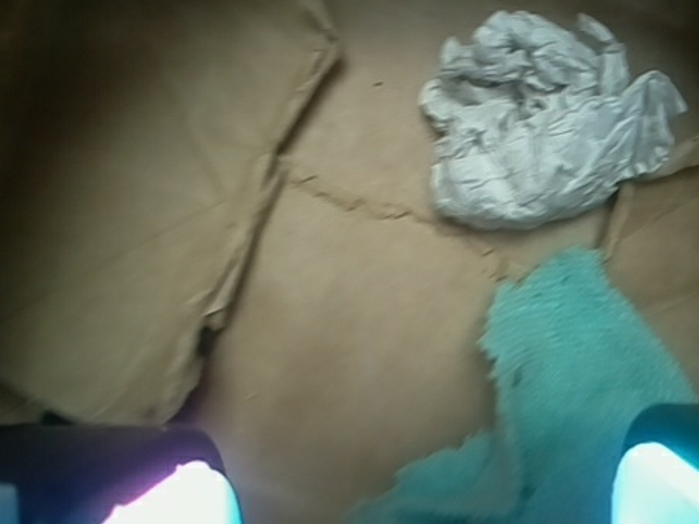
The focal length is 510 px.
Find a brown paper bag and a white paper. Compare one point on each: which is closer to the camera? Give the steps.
Brown paper bag: pixel (351, 319), depth ≈ 16.3 cm
White paper: pixel (543, 130), depth ≈ 12.7 cm
Compare the depths: 12.7 < 16.3
Closer: white paper
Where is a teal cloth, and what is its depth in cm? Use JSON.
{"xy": [557, 462], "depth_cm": 13.3}
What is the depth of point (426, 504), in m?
0.133
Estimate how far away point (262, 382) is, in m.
0.162
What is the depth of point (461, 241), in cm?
16.4
